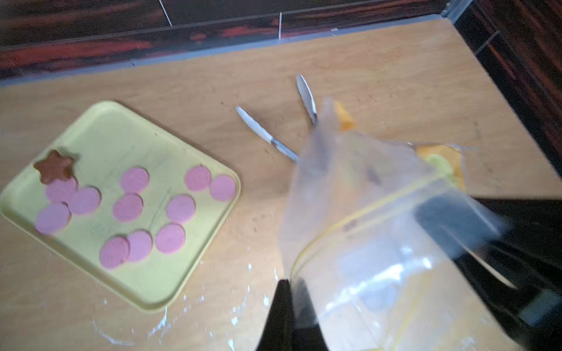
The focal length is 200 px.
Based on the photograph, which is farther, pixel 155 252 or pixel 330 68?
pixel 330 68

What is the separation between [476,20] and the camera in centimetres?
49.9

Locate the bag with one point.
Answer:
[365,212]

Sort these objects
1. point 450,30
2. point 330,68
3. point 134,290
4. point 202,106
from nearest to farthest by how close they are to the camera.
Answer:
1. point 134,290
2. point 202,106
3. point 330,68
4. point 450,30

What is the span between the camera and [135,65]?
395 millimetres

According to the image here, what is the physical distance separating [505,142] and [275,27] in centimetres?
55.5

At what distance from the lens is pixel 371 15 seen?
19.83 inches

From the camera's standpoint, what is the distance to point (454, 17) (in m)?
0.536

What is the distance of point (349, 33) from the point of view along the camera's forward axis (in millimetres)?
487

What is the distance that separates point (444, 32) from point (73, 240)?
0.884 meters

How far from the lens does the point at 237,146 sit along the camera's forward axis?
14.17 inches

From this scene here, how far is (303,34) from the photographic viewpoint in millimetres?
486

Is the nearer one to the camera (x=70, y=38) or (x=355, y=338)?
(x=355, y=338)

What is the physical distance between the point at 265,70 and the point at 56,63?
0.383m

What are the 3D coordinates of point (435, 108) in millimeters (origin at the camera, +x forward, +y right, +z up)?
(434, 326, 143)

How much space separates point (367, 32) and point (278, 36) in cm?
22.5

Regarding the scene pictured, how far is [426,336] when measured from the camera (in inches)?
11.69

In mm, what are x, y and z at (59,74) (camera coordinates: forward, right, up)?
(375, -434, 184)
